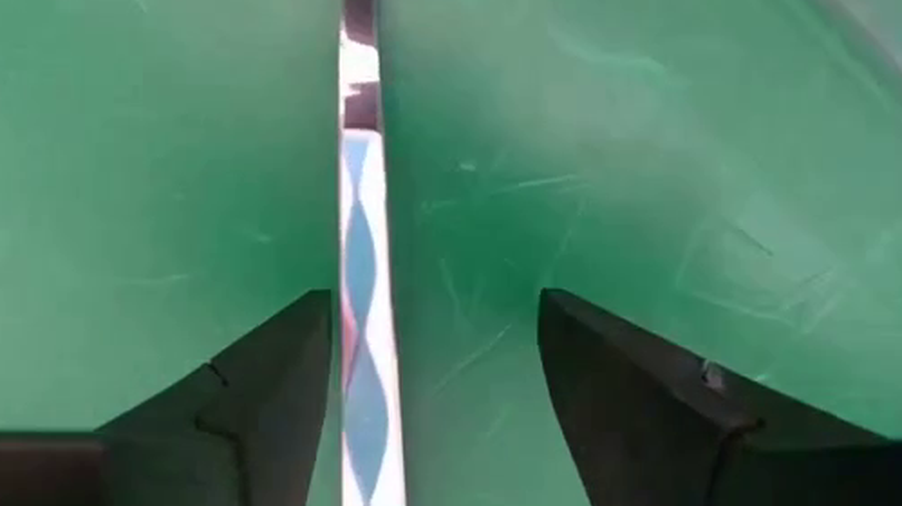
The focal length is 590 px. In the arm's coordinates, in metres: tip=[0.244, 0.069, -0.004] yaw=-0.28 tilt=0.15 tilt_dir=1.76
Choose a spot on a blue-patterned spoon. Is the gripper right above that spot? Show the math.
Blue-patterned spoon: pixel (360, 244)
Spot straight below the gripper: (432, 303)
Error right in the image ≈ -0.013 m
Error up in the image ≈ 0.013 m
Image right, in the arm's axes = (cos(yaw), sin(yaw)) = (cos(-0.28), sin(-0.28)) = (0.961, -0.276)
Image up, in the arm's axes = (-sin(yaw), cos(yaw)) = (0.276, 0.961)
Move = error right × image right + error up × image up = -0.013 × (0.961, -0.276) + 0.013 × (0.276, 0.961) = (-0.009, 0.016) m
New position = tip + move = (0.244, 0.069) + (-0.009, 0.016) = (0.235, 0.085) m
Distance to move = √((-0.009)² + 0.016²) = 0.018 m
Lined up (within 0.02 m)? 0.018 < 0.02, so yes
